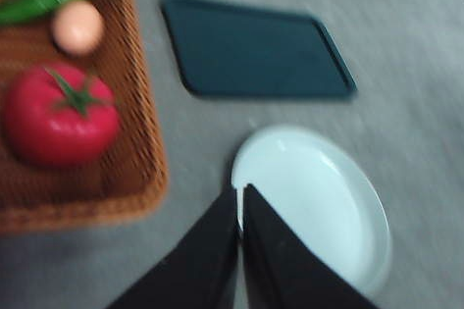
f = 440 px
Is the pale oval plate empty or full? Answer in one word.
Empty
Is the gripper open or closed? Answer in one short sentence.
The gripper looks closed, with its fingertips together.
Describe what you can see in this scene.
A brown basket on a grey surface holds a red tomato, an egg and something long and green that looks like a pepper. To its right are a pale oval plate and a dark rectangular tray. The dark fingers of a gripper reach in from the bottom of the photo.
Of the two, the white plate at [322, 202] and the green pepper at [32, 1], which is closest to the camera?
green pepper
